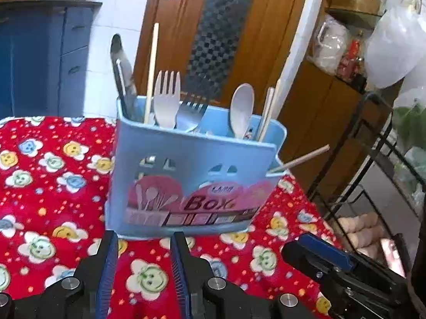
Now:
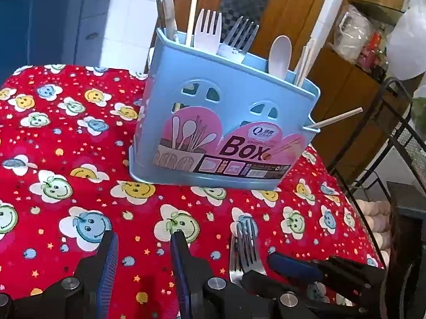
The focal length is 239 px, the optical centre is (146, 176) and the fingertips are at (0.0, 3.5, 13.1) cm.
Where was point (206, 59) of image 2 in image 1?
[161, 134]
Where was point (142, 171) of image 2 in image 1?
[116, 227]
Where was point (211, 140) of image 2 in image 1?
[173, 200]
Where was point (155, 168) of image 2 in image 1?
[127, 225]
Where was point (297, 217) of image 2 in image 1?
[268, 255]
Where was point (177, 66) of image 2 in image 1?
[134, 143]
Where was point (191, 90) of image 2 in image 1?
[150, 162]
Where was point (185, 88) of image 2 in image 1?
[144, 160]
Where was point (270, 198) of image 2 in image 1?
[239, 240]
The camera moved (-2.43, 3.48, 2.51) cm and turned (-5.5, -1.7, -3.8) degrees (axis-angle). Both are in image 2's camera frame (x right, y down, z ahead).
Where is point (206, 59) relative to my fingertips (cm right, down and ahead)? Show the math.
Match in image 1: (161, 134)
Lens distortion: too large to triangulate
Depth ≈ 15.1 cm
Right of the camera ≈ 4.2 cm
Down from the camera ≈ -8.2 cm
Offset = (right, down, depth) − fingertips = (4.2, -8.2, 15.1) − (0.0, 3.5, 13.1) = (4.2, -11.7, 2.0) cm
Would the fingertips close on that exact spot? no
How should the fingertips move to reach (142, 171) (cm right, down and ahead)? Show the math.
Match in image 1: (116, 227)
Lens distortion: too large to triangulate
Depth ≈ 23.6 cm
Right of the camera = (x − centre x) × depth / focal length = (142 − 146) × 23.6 / 239 = -0.4 cm
Down from the camera = (y − centre y) × depth / focal length = (171 − 176) × 23.6 / 239 = -0.5 cm
Offset = (right, down, depth) − fingertips = (-0.4, -0.5, 23.6) − (0.0, 3.5, 13.1) = (-0.4, -4.0, 10.5) cm
Would the fingertips close on that exact spot? no
